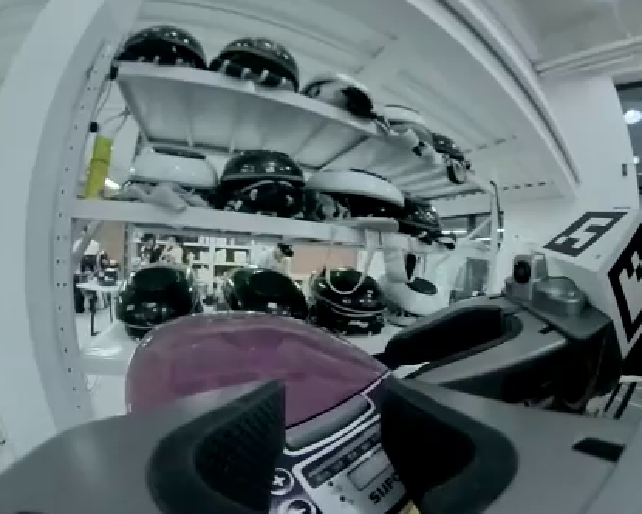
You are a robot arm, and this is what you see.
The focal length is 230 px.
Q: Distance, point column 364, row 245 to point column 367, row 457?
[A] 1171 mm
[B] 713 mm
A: [B]
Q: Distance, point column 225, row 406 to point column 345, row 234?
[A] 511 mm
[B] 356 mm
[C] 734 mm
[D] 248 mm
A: [C]
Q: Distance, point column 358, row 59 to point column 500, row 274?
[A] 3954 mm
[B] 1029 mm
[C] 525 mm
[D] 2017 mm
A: [A]
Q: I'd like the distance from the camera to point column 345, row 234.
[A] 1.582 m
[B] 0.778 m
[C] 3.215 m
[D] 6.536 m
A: [B]
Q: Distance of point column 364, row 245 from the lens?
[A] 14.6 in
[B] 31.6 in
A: [B]
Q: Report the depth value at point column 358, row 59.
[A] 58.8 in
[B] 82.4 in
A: [A]
